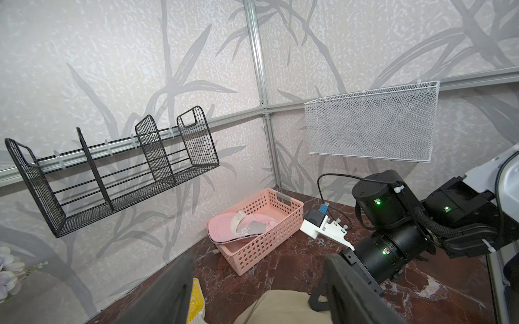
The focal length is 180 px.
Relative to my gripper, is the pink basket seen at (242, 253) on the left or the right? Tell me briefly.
Easy: left.

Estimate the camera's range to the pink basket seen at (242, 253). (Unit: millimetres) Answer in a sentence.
It's about 494 mm away.

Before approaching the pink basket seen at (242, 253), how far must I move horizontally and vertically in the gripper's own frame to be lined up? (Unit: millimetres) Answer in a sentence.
It's 44 mm to the left and 345 mm down.

